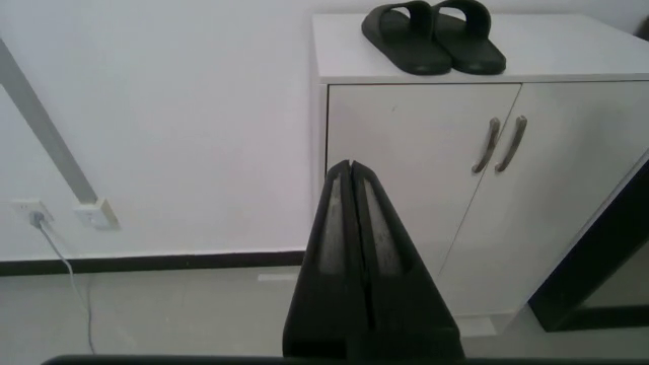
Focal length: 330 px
(1) Where in the image do you see any door handles, and how far from the camera (in millimetres)?
Solution: column 491, row 144, 441 millimetres
(2) At which pixel can you see the black slippers, and how far away, in millimetres?
Solution: column 436, row 25, 465 millimetres
(3) How far from the camera would you say the point at column 527, row 118 is?
Solution: 432 millimetres
